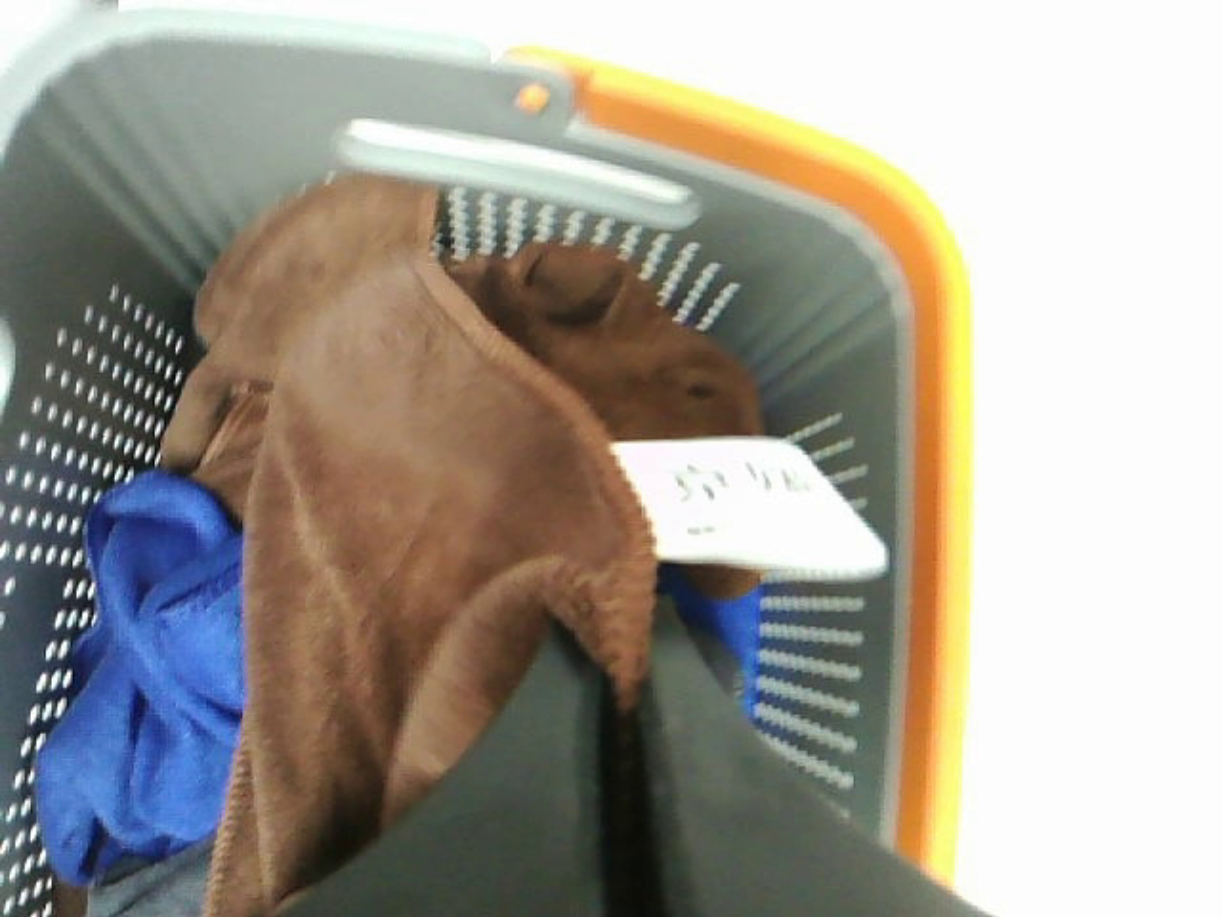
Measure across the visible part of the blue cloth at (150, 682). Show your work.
Physical size ≈ 13.1 cm
Endpoints: (111, 870), (193, 484)
Apparent size = √((193 − 111)² + (870 − 484)²) = 395 px
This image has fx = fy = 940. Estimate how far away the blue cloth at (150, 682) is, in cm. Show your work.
Distance = focal length × physical size / apparent size = 940 × 13.1 / 395 = 31.2 cm
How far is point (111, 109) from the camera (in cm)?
25.0
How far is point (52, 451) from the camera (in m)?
0.29
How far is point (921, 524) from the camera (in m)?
0.26
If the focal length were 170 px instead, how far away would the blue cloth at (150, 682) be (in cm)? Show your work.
Distance = focal length × physical size / apparent size = 170 × 13.1 / 395 = 5.6 cm
